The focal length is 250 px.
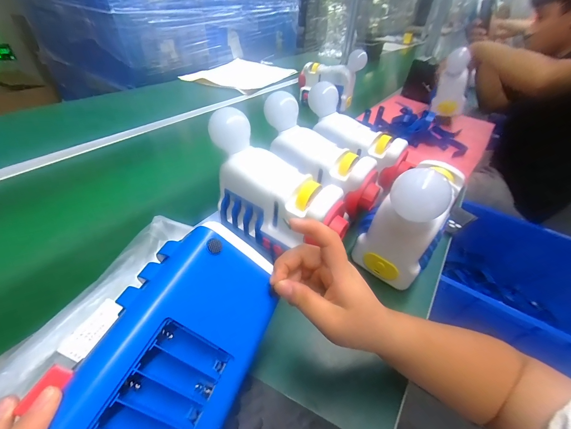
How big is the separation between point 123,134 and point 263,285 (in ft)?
2.068

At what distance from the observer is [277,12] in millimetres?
1579

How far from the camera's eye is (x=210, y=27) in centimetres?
123.7

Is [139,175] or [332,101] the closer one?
[332,101]

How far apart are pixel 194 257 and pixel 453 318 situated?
0.782 metres

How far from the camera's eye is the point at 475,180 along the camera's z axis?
0.935m

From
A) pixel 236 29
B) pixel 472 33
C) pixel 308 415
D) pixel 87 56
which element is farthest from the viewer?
pixel 236 29

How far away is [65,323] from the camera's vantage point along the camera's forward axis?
0.986ft

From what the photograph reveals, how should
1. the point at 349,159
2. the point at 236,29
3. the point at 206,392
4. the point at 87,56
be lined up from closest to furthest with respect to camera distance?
the point at 206,392 < the point at 349,159 < the point at 87,56 < the point at 236,29

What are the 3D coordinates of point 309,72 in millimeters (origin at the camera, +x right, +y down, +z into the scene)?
(87, -514, 904)

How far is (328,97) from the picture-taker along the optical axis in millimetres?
487

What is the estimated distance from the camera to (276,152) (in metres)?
0.440

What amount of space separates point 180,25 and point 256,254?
1.307 m

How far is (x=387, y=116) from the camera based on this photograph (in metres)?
0.825

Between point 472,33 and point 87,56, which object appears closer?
point 472,33

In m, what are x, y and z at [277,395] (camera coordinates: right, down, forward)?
(-0.008, 0.197, 0.270)

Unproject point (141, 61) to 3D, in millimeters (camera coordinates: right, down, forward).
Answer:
(-606, -645, 1047)

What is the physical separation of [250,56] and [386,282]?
63.20 inches

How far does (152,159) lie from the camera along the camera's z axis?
2.804 ft

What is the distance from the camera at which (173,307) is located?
6.71 inches

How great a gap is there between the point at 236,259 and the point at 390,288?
27.8 centimetres

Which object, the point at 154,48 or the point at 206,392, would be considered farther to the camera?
the point at 154,48

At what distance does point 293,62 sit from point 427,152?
1.580m
